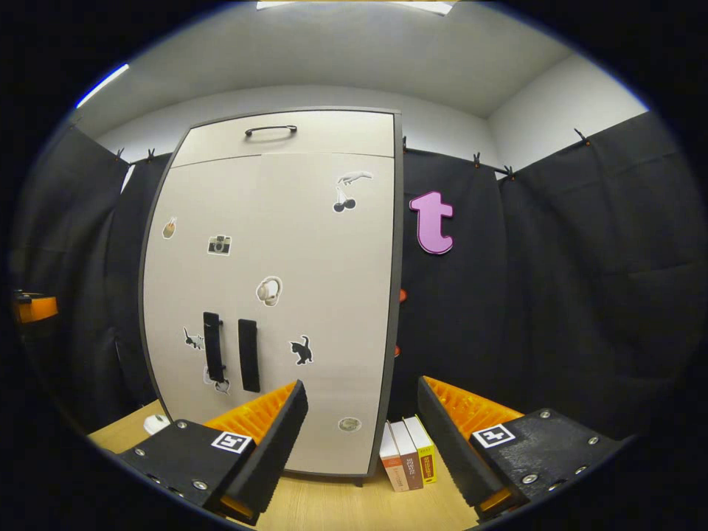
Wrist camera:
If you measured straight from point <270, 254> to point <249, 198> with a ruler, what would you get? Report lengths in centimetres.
11.9 cm.
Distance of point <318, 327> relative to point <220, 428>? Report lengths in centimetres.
28.0 cm.
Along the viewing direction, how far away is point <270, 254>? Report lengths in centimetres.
35.1 cm.
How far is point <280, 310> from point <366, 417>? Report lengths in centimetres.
27.6 cm.
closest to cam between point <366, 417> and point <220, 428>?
Point <220, 428>.
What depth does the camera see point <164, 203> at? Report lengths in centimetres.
35.6 cm.
